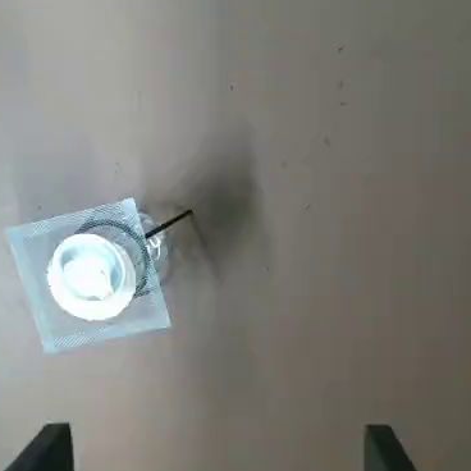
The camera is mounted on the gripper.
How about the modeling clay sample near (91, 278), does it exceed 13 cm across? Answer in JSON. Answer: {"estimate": false}
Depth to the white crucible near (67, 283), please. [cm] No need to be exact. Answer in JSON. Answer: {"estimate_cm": 46}
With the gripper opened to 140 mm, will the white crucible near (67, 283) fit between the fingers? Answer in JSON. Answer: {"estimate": true}
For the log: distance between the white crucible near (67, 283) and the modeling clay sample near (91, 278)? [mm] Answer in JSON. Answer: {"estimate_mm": 24}
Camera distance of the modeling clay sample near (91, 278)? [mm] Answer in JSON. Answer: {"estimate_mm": 462}
